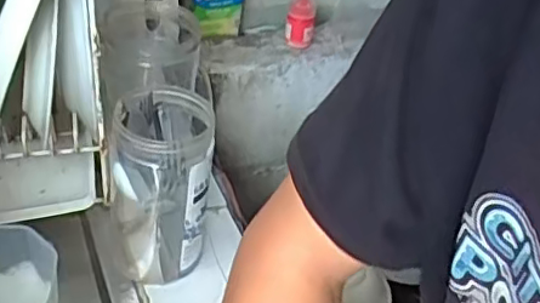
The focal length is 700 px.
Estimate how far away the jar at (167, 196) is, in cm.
65.9
